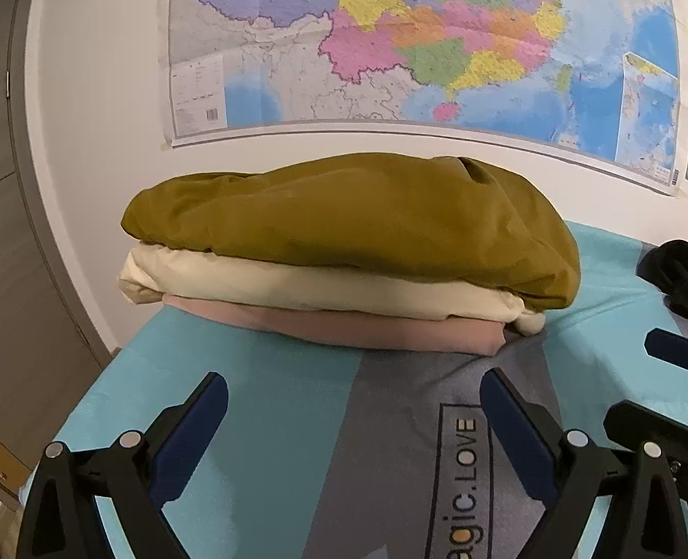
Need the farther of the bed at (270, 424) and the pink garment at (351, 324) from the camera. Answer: The pink garment.
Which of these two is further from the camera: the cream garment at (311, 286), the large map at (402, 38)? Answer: The large map.
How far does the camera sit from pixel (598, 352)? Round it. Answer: 23 cm.
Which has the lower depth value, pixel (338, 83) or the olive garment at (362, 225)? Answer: The olive garment at (362, 225).
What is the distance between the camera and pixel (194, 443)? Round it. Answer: 8 cm.
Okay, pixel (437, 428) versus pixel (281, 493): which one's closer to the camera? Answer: Pixel (281, 493).
